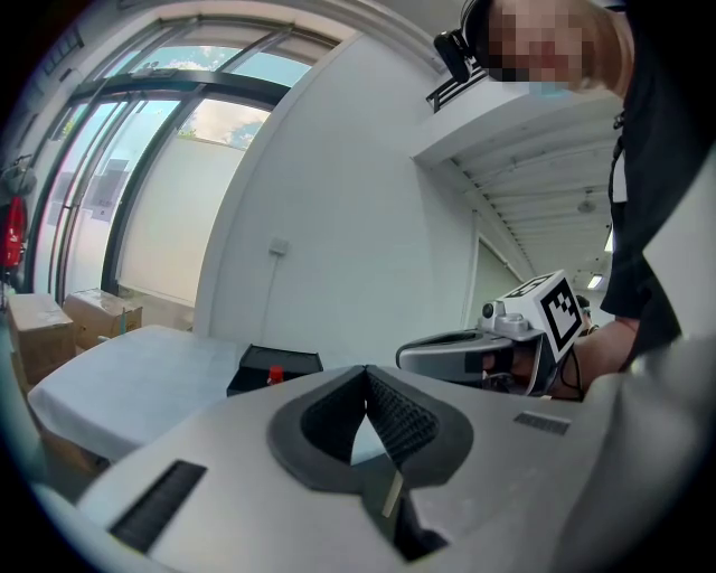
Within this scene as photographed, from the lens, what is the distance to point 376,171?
3.794 ft

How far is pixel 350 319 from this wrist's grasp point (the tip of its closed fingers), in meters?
1.012

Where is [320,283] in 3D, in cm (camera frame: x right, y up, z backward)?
(-23.8, 0.7, -100.2)

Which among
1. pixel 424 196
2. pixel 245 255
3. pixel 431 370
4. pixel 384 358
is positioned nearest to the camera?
pixel 431 370

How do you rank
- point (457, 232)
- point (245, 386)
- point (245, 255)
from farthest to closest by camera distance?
point (457, 232) > point (245, 255) > point (245, 386)

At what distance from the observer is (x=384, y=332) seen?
123.5 centimetres

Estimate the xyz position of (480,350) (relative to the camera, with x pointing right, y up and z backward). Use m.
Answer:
(0.098, -0.054, -0.115)

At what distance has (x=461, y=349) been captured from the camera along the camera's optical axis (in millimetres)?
120

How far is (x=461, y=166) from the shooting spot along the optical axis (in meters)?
1.506

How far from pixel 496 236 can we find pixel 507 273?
1193 millimetres

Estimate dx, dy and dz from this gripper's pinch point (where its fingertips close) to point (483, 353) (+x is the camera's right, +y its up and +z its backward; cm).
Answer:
(9.3, -0.2, -0.4)

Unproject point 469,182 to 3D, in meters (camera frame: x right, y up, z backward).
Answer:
(1.313, 1.227, -1.639)

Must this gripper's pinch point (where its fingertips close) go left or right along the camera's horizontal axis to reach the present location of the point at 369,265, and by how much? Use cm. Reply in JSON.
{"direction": "right", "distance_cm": 6.0}

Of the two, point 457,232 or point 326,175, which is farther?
point 457,232

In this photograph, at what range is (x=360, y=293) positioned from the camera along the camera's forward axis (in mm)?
1131

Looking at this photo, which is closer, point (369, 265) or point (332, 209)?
point (332, 209)

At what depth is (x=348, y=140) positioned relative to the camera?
1037 mm

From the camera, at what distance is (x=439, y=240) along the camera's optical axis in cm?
150.7

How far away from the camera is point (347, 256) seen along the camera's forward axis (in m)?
1.076

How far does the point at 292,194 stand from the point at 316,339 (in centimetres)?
89.4

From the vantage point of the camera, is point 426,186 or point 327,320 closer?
point 327,320

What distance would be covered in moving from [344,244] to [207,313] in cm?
88.6

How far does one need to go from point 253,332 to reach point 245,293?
22.1cm

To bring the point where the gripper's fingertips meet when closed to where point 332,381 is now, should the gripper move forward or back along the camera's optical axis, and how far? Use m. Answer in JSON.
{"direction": "back", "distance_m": 0.022}

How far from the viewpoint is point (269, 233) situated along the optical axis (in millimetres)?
851

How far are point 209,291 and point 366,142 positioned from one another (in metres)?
1.485

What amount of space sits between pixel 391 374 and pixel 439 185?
6.429 feet
